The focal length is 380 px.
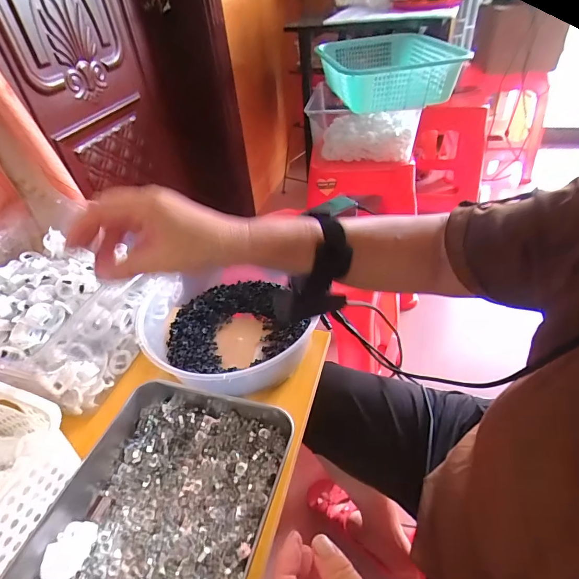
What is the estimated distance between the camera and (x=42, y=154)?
0.610 metres

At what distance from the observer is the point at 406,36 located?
38.20 inches

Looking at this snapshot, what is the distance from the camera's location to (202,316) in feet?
1.861

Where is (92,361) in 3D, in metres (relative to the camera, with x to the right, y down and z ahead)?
(-0.247, 0.090, 0.471)

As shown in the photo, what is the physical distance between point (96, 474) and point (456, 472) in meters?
0.375

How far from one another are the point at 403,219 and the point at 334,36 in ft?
3.728

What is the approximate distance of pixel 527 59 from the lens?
1470 mm

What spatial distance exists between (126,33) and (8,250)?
985 mm

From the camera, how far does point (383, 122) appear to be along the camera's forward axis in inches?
39.88

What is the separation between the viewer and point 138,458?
1.365 ft

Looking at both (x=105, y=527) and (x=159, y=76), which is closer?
(x=105, y=527)

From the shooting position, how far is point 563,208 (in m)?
0.262

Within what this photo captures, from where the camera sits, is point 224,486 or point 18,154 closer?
point 224,486

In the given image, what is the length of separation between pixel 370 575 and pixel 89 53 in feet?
4.813

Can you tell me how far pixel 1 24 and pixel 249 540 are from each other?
111.5 centimetres

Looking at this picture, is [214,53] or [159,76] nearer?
[159,76]

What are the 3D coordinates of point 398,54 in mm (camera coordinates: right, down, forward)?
(292, -629, 1007)

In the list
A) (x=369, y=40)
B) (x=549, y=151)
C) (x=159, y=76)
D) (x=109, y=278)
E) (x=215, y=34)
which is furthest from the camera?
(x=549, y=151)

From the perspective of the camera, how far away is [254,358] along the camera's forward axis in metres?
0.518

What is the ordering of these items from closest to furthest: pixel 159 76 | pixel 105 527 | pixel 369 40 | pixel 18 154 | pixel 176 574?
pixel 176 574 < pixel 105 527 < pixel 18 154 < pixel 369 40 < pixel 159 76

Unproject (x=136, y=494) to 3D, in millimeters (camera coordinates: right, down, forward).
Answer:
(-160, 214, 393)

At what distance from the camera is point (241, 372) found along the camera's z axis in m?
0.407

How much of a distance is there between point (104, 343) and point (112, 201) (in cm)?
28.9
